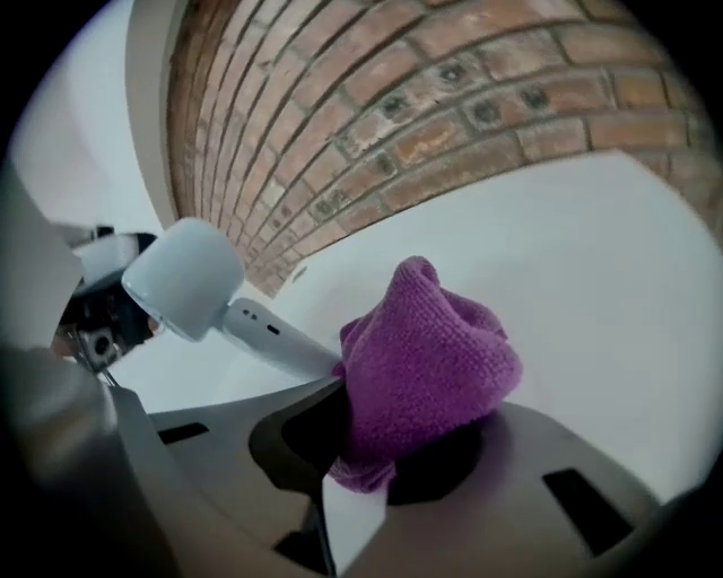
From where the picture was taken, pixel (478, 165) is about 8 inches away.
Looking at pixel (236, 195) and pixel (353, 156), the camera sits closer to pixel (353, 156).
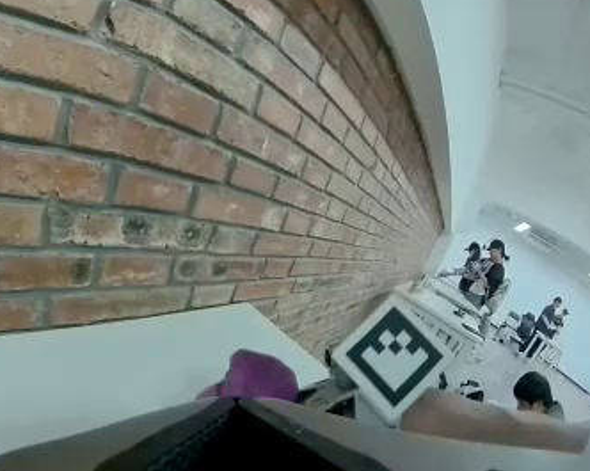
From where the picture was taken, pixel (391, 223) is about 52 inches away.
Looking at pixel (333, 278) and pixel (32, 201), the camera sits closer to pixel (32, 201).
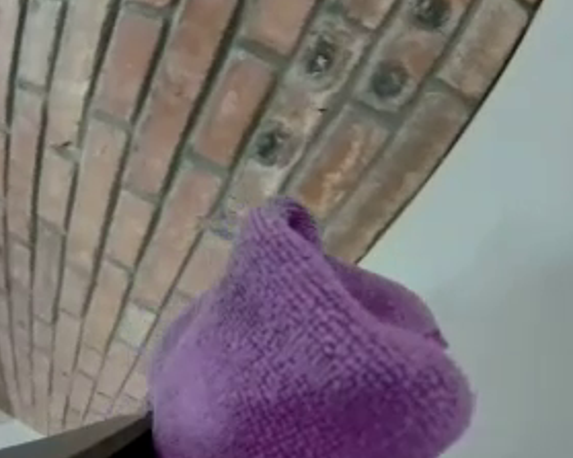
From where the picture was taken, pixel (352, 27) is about 10 inches away.
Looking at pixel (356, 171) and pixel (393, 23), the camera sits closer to pixel (393, 23).
